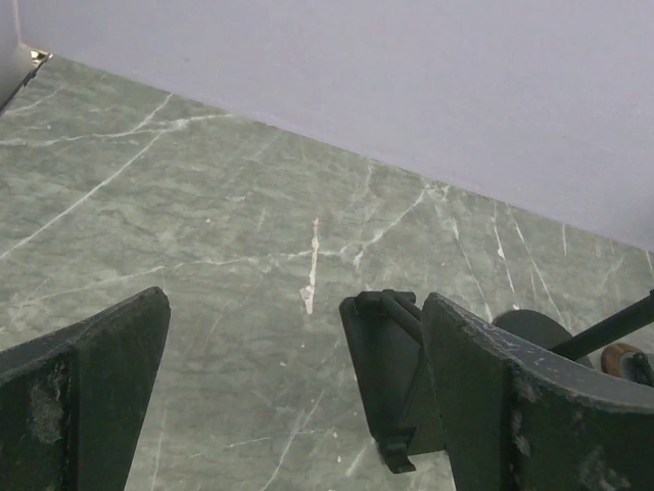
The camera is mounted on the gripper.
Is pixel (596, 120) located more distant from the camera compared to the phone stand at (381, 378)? yep
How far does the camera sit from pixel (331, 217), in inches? 17.0 in
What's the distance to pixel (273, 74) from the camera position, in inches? 17.7 in
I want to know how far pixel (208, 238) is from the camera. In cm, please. 36.1 cm
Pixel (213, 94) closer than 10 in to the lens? nope
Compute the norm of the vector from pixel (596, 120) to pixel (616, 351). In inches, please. 9.8 in
